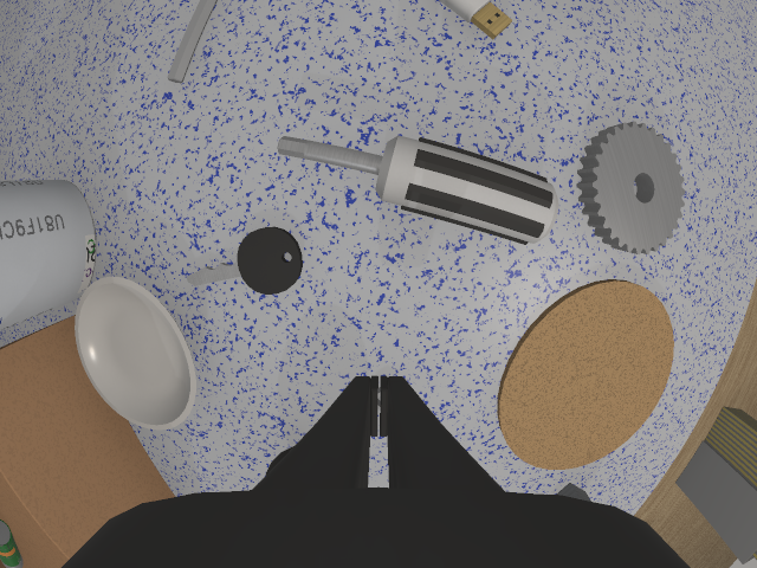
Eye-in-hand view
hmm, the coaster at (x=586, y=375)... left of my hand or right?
right
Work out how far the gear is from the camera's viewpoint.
about 11.2 cm
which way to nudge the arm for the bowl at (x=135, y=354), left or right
left
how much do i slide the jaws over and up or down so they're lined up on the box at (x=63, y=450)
left 15.1 cm, down 3.8 cm
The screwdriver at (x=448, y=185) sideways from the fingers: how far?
right 2.2 cm
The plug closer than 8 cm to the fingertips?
no
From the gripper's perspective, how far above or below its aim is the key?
up 4.8 cm
